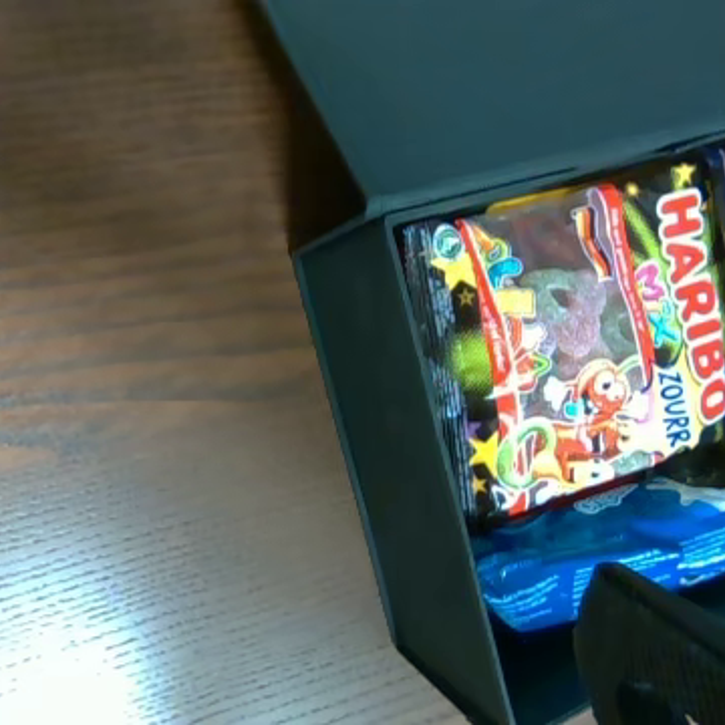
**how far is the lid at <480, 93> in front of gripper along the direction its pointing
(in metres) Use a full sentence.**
The remaining forward travel before the fingers are even with the lid at <480, 93> is 0.171 metres.

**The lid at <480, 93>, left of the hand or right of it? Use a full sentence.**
The lid at <480, 93> lies to the gripper's right.

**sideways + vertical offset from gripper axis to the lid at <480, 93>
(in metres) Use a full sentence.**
The in-plane displacement from the gripper axis to the lid at <480, 93> amounts to 0.072 metres to the right and 0.057 metres up.

